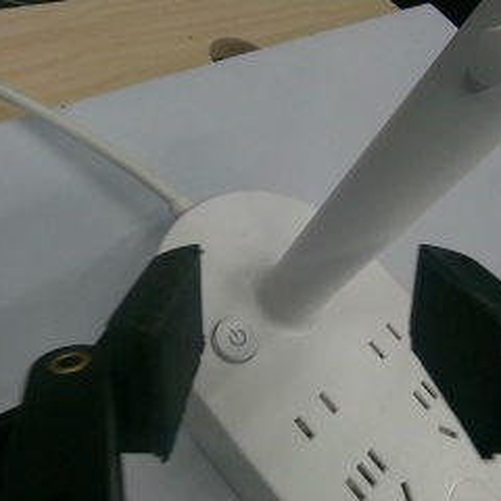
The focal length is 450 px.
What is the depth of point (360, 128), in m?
0.296
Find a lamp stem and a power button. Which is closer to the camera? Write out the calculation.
Lamp stem: at (347, 220), depth: about 12.0 cm
Power button: at (236, 341), depth: about 15.1 cm
Depths: 12.0 < 15.1
Closer: lamp stem
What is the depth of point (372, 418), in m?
0.157
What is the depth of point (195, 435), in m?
0.157
